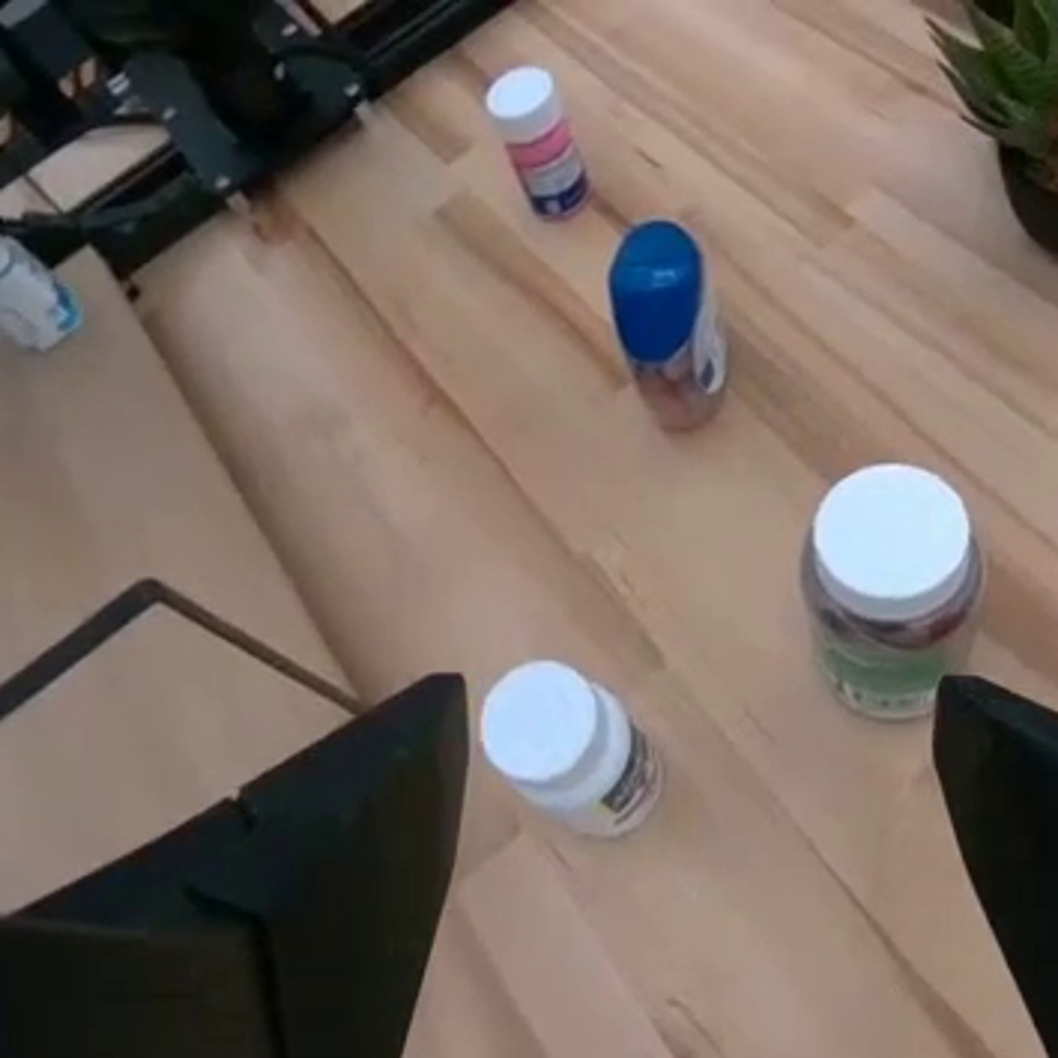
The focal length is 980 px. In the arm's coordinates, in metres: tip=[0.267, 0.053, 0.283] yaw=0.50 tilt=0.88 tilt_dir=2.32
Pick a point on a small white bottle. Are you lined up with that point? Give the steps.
Small white bottle: at (563, 745)
Going straight down, the gripper lands at: (873, 955)
Gap right in the picture ≈ -0.092 m
Gap up in the picture ≈ 0.062 m
Picture right, in the arm's axes = (cos(yaw), sin(yaw)) = (cos(0.50), sin(0.50)) = (0.878, 0.479)
Picture up, in the arm's axes = (-sin(yaw), cos(yaw)) = (-0.479, 0.878)
Move = gap right × picture right + gap up × picture up = -0.092 × (0.878, 0.479) + 0.062 × (-0.479, 0.878) = (-0.110, 0.010) m
Target = tip + move = (0.267, 0.053) + (-0.110, 0.010) = (0.157, 0.063) m
Length of the move = √((-0.110)² + 0.010²) = 0.110 m
Lined up (within 0.02 m)? 0.110 ≥ 0.02, so no
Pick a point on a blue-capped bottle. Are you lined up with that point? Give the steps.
Blue-capped bottle: at (664, 312)
Going straight down, the gripper lands at: (873, 955)
Gap right in the picture ≈ -0.055 m
Gap up in the picture ≈ 0.252 m
Picture right, in the arm's axes = (cos(yaw), sin(yaw)) = (cos(0.50), sin(0.50)) = (0.878, 0.479)
Picture up, in the arm's axes = (-sin(yaw), cos(yaw)) = (-0.479, 0.878)
Move = gap right × picture right + gap up × picture up = -0.055 × (0.878, 0.479) + 0.252 × (-0.479, 0.878) = (-0.169, 0.195) m
Target = tip + move = (0.267, 0.053) + (-0.169, 0.195) = (0.098, 0.248) m
Length of the move = √((-0.169)² + 0.195²) = 0.258 m
Lined up (within 0.02 m)? 0.258 ≥ 0.02, so no
